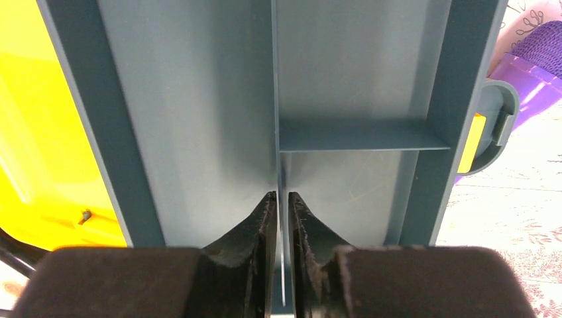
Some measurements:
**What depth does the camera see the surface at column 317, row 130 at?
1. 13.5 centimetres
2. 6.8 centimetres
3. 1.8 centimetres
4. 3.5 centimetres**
1

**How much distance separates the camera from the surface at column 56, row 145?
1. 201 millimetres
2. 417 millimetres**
1

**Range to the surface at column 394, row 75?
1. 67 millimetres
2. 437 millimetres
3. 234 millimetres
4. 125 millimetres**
4

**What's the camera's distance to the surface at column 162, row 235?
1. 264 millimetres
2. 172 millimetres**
2

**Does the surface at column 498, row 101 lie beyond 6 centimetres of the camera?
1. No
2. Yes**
2

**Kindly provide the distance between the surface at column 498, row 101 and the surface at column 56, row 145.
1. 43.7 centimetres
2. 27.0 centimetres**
2

